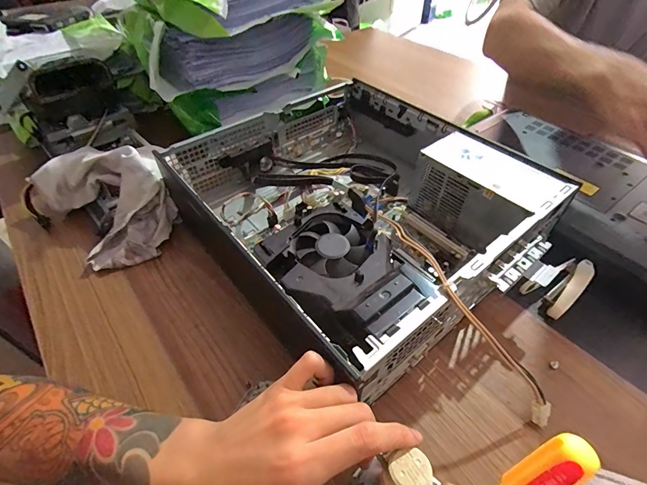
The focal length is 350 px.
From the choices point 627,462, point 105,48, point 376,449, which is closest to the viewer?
point 376,449

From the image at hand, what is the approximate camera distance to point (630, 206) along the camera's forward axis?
1.472 feet

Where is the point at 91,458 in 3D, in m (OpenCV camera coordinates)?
(-0.162, 0.151, 0.245)

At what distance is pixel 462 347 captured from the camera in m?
0.36

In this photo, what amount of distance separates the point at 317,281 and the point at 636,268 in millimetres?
362

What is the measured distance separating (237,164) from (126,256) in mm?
198

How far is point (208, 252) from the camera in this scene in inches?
18.36

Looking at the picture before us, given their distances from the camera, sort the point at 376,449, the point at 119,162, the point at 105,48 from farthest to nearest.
the point at 105,48 > the point at 119,162 > the point at 376,449

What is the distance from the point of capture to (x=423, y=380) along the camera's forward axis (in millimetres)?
335

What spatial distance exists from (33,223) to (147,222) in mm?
211

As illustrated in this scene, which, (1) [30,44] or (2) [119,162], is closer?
(2) [119,162]

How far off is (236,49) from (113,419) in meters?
0.51

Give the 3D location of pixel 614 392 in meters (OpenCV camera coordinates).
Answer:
(0.271, 0.140, 0.326)

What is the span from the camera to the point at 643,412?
312 millimetres

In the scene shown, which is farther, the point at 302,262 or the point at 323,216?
the point at 323,216

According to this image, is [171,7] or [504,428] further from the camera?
[171,7]

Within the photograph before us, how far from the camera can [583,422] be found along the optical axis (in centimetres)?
30.8

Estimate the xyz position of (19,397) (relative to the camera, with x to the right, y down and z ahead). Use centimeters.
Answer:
(-24.7, 12.5, 28.3)

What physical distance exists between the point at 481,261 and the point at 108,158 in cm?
46.6

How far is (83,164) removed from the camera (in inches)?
18.29

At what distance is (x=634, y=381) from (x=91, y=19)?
1.23 meters

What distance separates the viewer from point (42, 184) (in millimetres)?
500

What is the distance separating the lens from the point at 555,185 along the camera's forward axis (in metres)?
0.38
